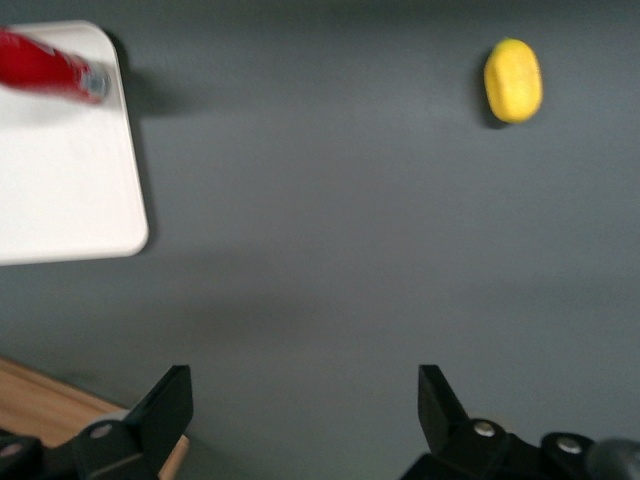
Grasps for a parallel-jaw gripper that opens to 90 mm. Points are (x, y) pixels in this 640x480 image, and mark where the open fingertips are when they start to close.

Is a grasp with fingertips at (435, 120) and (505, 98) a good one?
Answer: No

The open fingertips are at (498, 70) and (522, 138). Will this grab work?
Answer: No

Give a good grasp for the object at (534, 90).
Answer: [[469, 93], [544, 74]]

